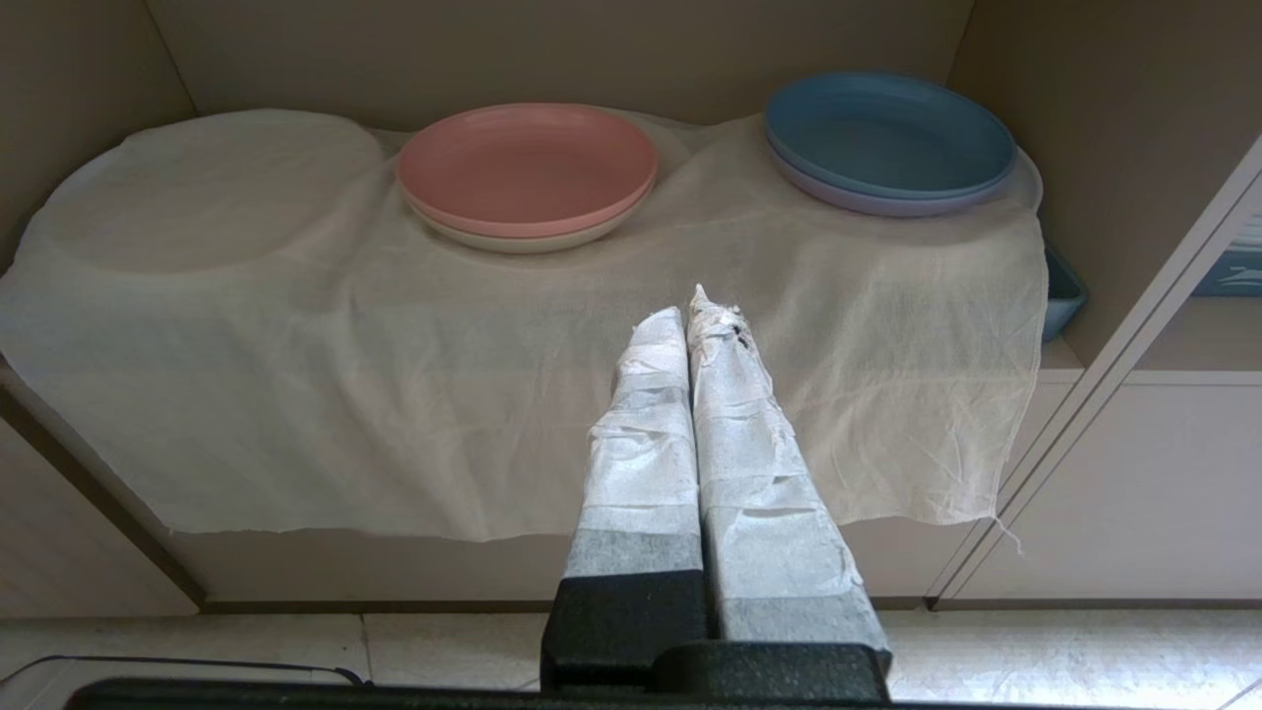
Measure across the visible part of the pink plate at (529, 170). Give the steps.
Real span ≈ 18.6 cm
Endpoints: (396, 170), (656, 170)
Apparent span = 656 − 396 = 260 px
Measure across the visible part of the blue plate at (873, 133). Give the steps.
Real span ≈ 18.7 cm
Endpoints: (766, 114), (1014, 159)
Apparent span = √((1014 − 766)² + (159 − 114)²) = 252 px
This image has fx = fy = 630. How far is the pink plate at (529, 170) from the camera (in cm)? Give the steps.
Depth = focal length × real span ÷ apparent span = 630 × 18.6 ÷ 260 = 45.1 cm
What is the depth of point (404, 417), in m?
0.450
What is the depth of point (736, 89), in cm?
63.7
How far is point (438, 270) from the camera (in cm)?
42.7
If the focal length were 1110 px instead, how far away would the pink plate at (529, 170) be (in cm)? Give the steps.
Depth = focal length × real span ÷ apparent span = 1110 × 18.6 ÷ 260 = 79.4 cm
